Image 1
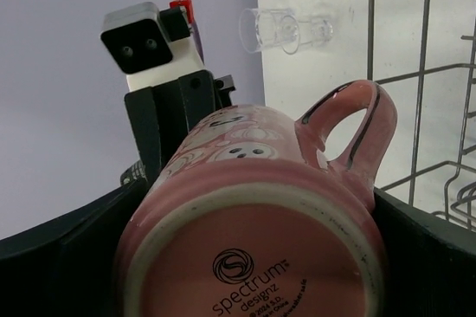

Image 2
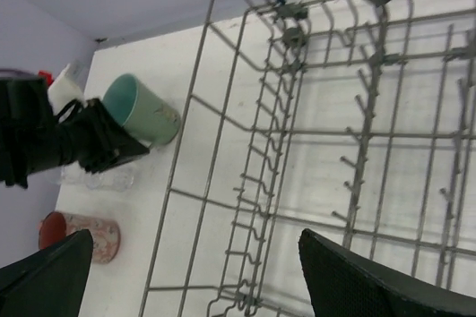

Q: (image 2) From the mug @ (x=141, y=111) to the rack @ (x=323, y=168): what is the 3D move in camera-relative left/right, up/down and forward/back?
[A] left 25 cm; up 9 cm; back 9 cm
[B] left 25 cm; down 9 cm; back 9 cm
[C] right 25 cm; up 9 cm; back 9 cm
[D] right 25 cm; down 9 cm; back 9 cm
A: D
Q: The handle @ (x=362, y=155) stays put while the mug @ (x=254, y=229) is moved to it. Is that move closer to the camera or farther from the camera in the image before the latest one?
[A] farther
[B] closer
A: A
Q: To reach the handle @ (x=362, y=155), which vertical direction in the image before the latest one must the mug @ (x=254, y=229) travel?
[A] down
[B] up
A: B
